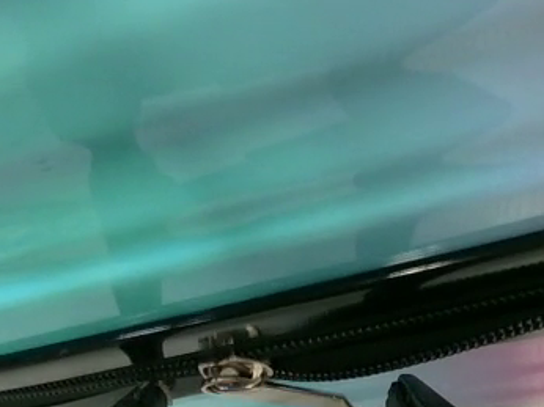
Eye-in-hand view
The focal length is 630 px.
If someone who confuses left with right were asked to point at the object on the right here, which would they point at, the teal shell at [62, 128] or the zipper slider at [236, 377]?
The teal shell
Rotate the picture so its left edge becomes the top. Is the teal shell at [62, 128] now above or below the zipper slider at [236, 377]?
Above
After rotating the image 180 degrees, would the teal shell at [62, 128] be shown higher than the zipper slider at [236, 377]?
No
